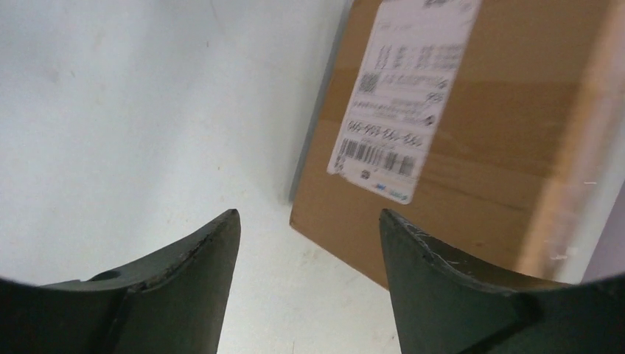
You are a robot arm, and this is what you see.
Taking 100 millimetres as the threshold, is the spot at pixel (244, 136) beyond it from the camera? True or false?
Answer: True.
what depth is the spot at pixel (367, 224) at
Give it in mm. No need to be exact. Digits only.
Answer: 204
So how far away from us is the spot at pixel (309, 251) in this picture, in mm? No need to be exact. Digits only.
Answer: 302
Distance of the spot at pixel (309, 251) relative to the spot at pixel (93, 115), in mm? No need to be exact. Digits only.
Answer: 202
